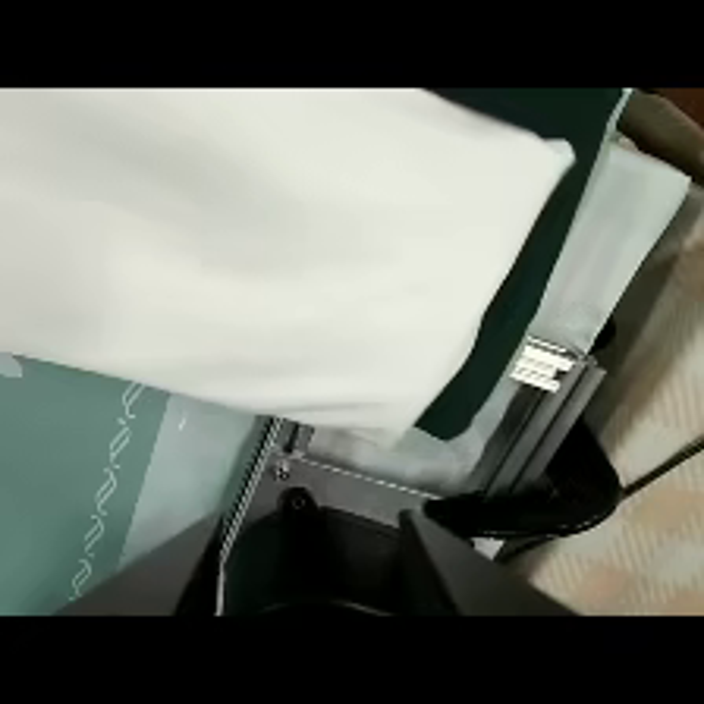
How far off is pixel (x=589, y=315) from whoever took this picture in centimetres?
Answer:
40.4 cm.
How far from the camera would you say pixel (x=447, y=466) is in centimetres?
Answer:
46.1 cm.
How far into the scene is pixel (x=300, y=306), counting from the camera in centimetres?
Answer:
32.6 cm.
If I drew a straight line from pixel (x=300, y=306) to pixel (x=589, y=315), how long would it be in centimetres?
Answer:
17.9 cm.
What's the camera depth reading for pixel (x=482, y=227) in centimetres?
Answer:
31.9 cm.
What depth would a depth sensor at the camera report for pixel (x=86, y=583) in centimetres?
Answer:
47.4 cm.
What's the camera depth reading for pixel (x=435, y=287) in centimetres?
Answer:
33.2 cm.
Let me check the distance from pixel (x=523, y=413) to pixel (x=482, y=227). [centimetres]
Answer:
16.3 cm.
